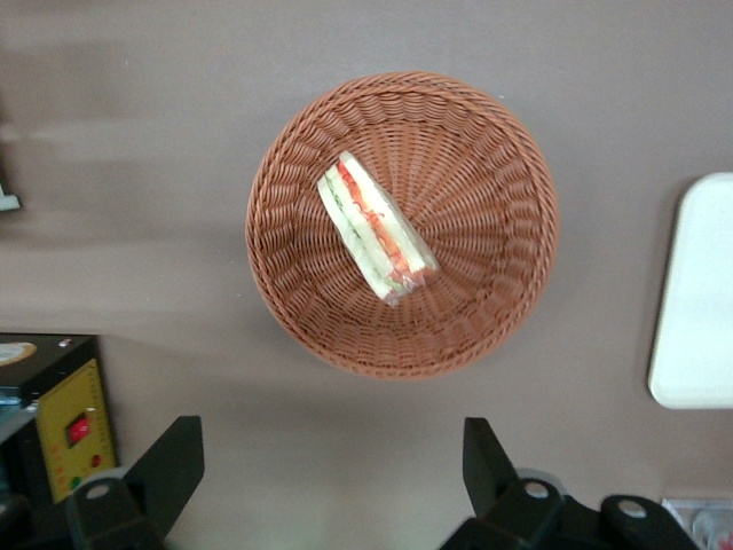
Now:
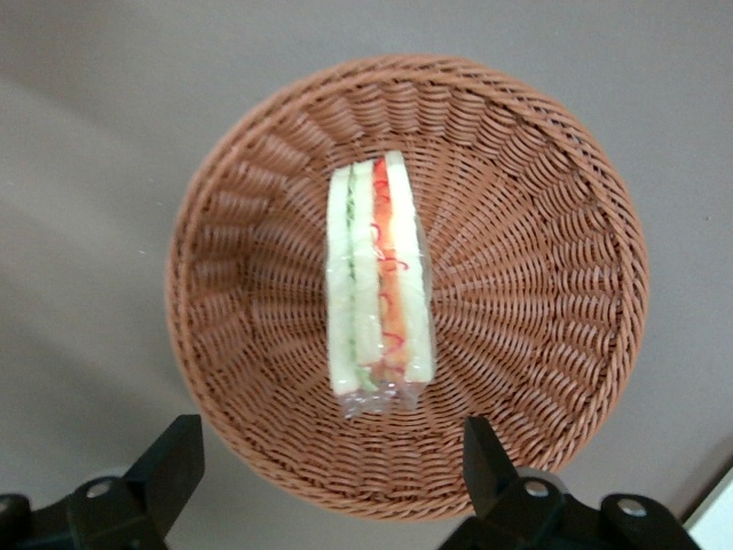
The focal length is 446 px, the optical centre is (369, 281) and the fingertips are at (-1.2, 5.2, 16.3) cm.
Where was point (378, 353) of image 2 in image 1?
[391, 267]
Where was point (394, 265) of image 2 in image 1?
[376, 217]
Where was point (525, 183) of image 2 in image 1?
[464, 137]
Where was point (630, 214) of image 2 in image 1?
[530, 142]
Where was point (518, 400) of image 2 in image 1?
[491, 284]
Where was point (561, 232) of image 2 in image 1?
[494, 163]
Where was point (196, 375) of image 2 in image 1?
[292, 324]
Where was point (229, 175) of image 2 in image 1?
[267, 198]
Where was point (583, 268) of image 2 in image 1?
[514, 182]
